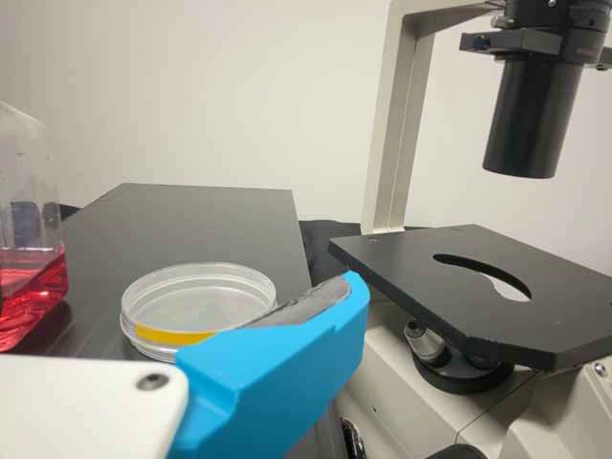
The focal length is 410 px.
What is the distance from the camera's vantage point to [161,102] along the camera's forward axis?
0.977 metres

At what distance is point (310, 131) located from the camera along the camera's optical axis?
1006 millimetres

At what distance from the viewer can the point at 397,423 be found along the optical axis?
0.339 m

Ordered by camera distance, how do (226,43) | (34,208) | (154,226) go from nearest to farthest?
(34,208) < (154,226) < (226,43)

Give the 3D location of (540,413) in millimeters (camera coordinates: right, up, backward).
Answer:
(141, -111, -253)

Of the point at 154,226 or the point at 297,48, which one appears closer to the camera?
the point at 154,226

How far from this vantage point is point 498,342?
0.225 metres

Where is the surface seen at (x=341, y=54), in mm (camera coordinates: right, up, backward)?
(80, 396, -949)

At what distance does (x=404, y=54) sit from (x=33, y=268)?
322 mm

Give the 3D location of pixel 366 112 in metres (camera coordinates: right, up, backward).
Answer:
(0.143, 0.277, -0.994)

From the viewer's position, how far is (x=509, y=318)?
0.816 ft

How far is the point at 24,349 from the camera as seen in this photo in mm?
234

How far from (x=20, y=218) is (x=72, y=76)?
880 mm

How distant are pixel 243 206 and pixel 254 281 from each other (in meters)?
0.251

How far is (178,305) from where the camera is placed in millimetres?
283

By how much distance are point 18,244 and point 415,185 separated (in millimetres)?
937

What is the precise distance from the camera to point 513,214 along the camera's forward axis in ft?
3.552

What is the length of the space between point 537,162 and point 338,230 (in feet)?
2.430

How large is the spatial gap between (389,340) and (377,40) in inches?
30.69

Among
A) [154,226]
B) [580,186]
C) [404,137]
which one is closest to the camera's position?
[404,137]

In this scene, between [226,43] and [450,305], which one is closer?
[450,305]

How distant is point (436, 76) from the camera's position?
973mm

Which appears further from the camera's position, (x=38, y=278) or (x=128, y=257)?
(x=128, y=257)
